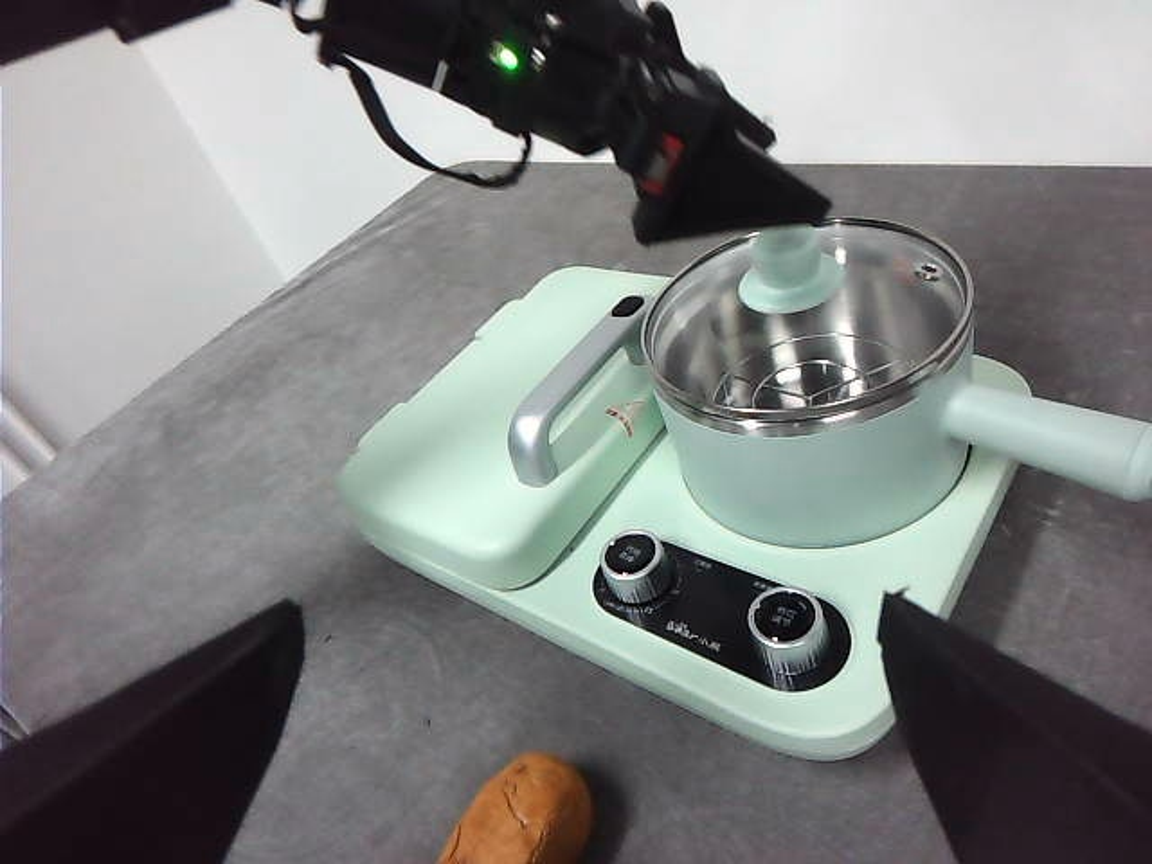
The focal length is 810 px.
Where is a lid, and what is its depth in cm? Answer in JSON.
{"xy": [798, 324], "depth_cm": 39.4}
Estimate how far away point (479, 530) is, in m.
0.440
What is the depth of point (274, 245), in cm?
145.9
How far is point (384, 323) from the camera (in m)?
0.827
